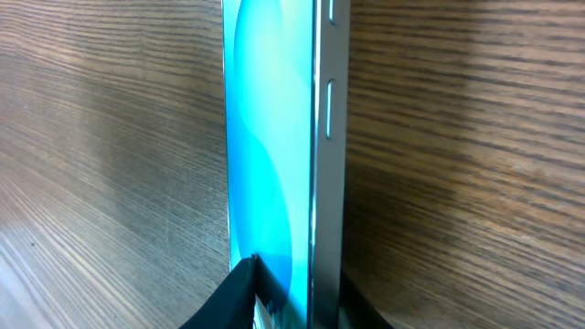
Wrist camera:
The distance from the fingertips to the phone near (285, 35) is 70 mm.
